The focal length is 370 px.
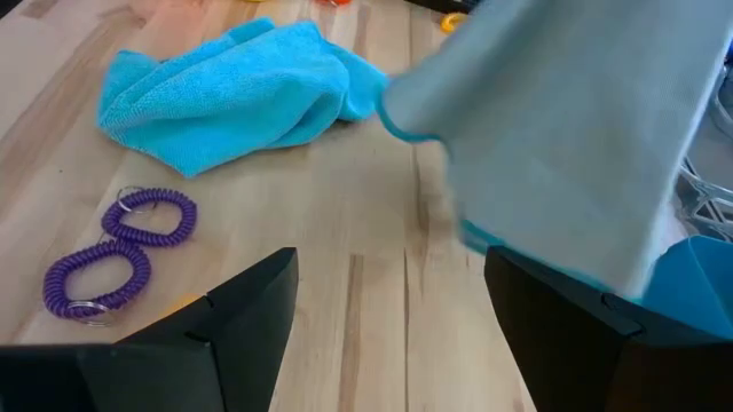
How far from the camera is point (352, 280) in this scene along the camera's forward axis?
0.892ft

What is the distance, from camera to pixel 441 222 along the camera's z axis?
1.065ft

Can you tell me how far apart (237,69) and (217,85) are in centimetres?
2.7

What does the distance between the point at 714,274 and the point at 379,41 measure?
1.377 ft

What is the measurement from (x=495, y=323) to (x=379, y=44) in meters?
0.339

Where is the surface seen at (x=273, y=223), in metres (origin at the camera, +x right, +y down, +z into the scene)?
(-0.068, 0.015, 0.279)

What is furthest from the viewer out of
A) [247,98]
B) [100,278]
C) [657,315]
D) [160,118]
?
[247,98]

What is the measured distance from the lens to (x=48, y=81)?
29.2 centimetres

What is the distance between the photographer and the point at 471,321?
281mm

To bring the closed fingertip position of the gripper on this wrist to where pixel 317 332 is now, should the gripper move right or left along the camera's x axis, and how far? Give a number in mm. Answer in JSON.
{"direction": "left", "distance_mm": 41}

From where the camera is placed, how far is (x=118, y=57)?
0.980ft

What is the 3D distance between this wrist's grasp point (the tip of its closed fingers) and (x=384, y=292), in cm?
17.2

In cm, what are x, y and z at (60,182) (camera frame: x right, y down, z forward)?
(-20.8, -1.4, 25.2)

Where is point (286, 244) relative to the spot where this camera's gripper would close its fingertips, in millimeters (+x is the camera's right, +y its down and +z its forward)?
(-68, 11, 164)

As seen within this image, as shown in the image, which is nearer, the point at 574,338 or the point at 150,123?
the point at 574,338

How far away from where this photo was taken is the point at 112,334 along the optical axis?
0.212 m

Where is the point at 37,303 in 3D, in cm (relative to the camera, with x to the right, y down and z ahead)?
(-18.6, 5.7, 21.0)

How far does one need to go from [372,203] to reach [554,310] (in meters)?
0.244

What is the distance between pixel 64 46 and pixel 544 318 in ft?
1.344

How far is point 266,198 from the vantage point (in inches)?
11.38

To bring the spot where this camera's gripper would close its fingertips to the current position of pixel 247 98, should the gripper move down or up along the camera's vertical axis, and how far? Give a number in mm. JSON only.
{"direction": "up", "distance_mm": 97}

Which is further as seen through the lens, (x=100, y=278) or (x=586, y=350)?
(x=100, y=278)

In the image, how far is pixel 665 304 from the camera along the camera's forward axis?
12.03 inches

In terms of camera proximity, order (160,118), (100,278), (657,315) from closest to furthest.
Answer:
(657,315), (100,278), (160,118)

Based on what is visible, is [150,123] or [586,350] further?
[150,123]

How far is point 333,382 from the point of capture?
232 mm
